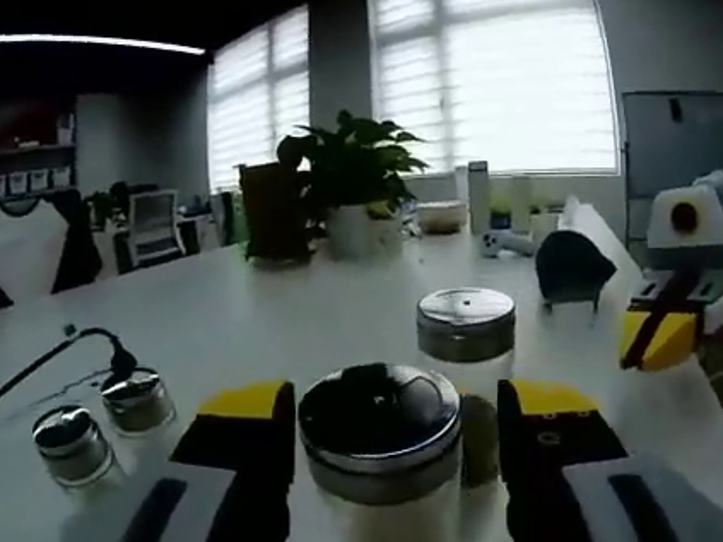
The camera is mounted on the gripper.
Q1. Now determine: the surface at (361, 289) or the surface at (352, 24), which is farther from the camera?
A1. surface at (352, 24)

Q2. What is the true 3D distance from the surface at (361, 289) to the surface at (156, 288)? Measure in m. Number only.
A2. 0.48

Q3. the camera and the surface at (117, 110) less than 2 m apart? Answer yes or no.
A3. No.

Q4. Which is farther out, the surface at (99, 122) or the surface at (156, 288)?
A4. surface at (99, 122)

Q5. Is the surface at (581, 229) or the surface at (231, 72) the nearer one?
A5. surface at (581, 229)

